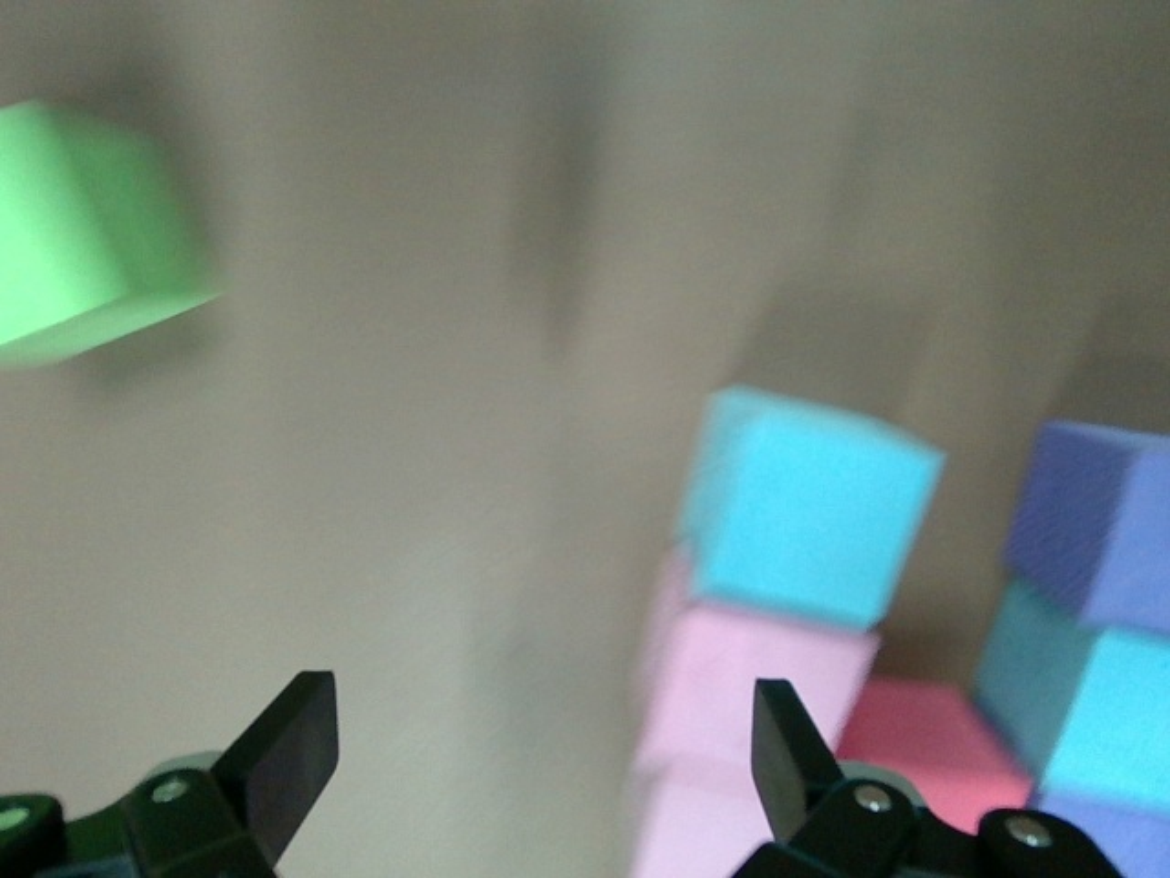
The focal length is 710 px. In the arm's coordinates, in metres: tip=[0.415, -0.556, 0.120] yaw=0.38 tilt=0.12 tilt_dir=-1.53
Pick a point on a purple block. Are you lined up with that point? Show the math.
Purple block: at (1130, 836)
Going straight down, the gripper lands at: (576, 541)
Gap right in the image ≈ 0.191 m
Gap up in the image ≈ -0.089 m
Image right, in the arm's axes = (cos(yaw), sin(yaw)) = (cos(0.38), sin(0.38)) = (0.929, 0.371)
Image up, in the arm's axes = (-sin(yaw), cos(yaw)) = (-0.371, 0.929)
Move = gap right * image right + gap up * image up = 0.191 * (0.929, 0.371) + (-0.089) * (-0.371, 0.929) = (0.210, -0.012) m
Goal = tip + move = (0.415, -0.556) + (0.210, -0.012) = (0.625, -0.568) m
Length of the move = sqrt(0.210^2 + (-0.012)^2) = 0.210 m
Lined up (within 0.02 m)? 0.210 >= 0.02, so no
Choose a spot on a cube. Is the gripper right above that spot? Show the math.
Cube: at (807, 502)
Going straight down, the gripper lands at: (576, 541)
Gap right in the image ≈ 0.075 m
Gap up in the image ≈ 0.032 m
Image right, in the arm's axes = (cos(yaw), sin(yaw)) = (cos(0.38), sin(0.38)) = (0.929, 0.371)
Image up, in the arm's axes = (-sin(yaw), cos(yaw)) = (-0.371, 0.929)
Move = gap right * image right + gap up * image up = 0.075 * (0.929, 0.371) + 0.032 * (-0.371, 0.929) = (0.058, 0.058) m
Goal = tip + move = (0.415, -0.556) + (0.058, 0.058) = (0.473, -0.498) m
Length of the move = sqrt(0.058^2 + 0.058^2) = 0.082 m
Lined up (within 0.02 m)? 0.082 >= 0.02, so no
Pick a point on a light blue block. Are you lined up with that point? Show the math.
Light blue block: at (1079, 695)
Going straight down, the gripper lands at: (576, 541)
Gap right in the image ≈ 0.167 m
Gap up in the image ≈ -0.034 m
Image right, in the arm's axes = (cos(yaw), sin(yaw)) = (cos(0.38), sin(0.38)) = (0.929, 0.371)
Image up, in the arm's axes = (-sin(yaw), cos(yaw)) = (-0.371, 0.929)
Move = gap right * image right + gap up * image up = 0.167 * (0.929, 0.371) + (-0.034) * (-0.371, 0.929) = (0.168, 0.030) m
Goal = tip + move = (0.415, -0.556) + (0.168, 0.030) = (0.583, -0.526) m
Length of the move = sqrt(0.168^2 + 0.030^2) = 0.171 m
Lined up (within 0.02 m)? 0.171 >= 0.02, so no
